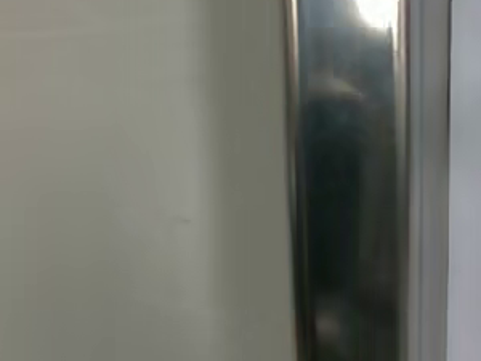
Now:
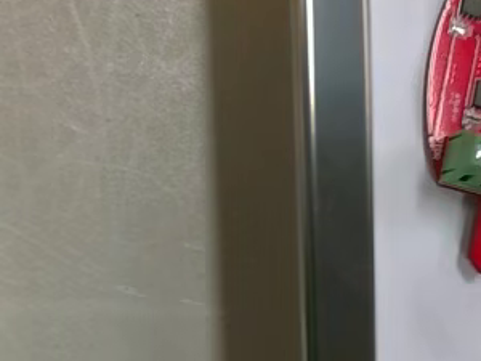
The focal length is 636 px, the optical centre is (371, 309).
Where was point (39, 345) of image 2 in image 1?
out of view
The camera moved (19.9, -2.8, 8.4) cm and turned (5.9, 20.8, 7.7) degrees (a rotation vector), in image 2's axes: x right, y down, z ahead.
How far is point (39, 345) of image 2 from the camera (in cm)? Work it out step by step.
Same point in image 1: out of view, so can't triangulate
Depth ~ 10.5 cm
